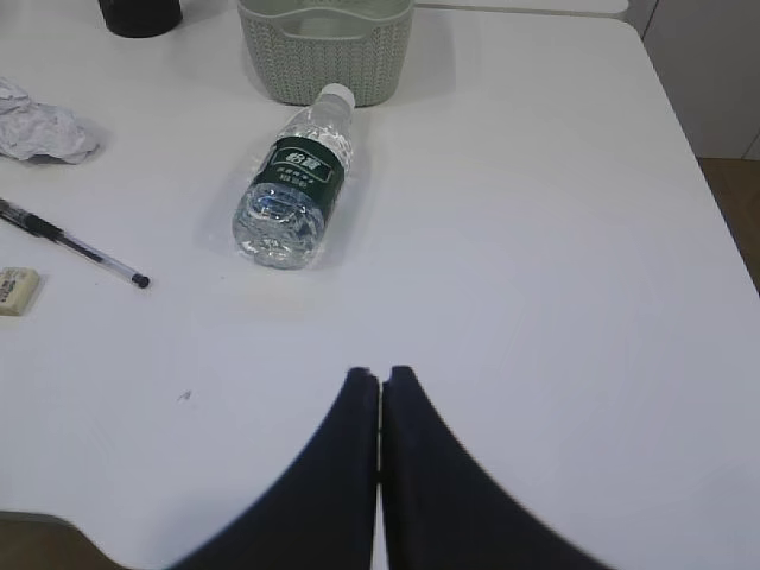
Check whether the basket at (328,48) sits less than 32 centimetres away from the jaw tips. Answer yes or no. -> No
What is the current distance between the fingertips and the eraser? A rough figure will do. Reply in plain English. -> Straight-line range from the fingertips to the eraser: 36 centimetres.
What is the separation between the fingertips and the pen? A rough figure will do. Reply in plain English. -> From the fingertips, the distance to the pen comes to 38 centimetres.
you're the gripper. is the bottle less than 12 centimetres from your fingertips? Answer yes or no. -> No
